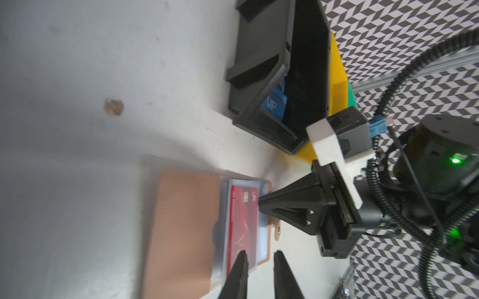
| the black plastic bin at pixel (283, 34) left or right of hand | right |
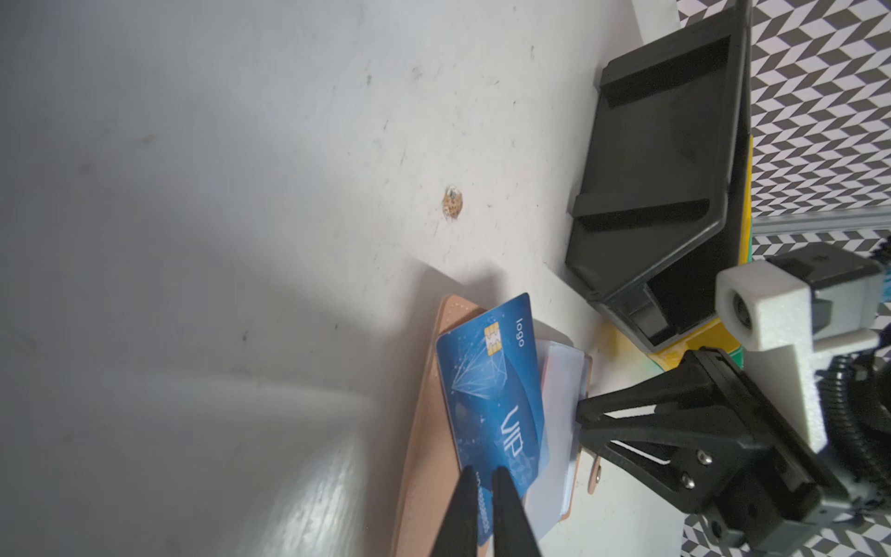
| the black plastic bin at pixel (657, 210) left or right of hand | right |
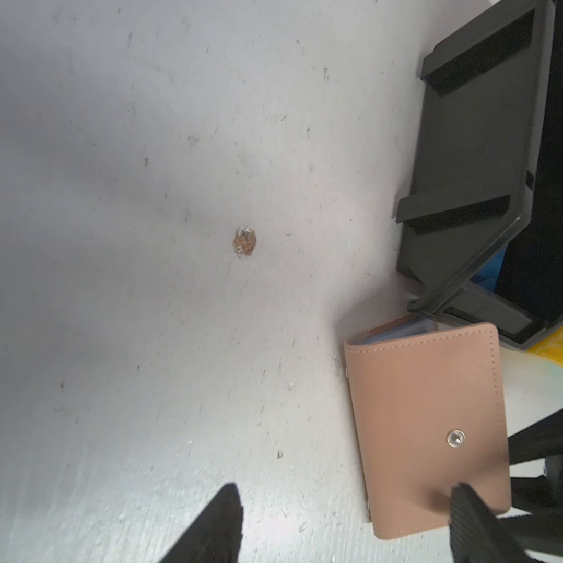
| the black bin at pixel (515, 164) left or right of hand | right |
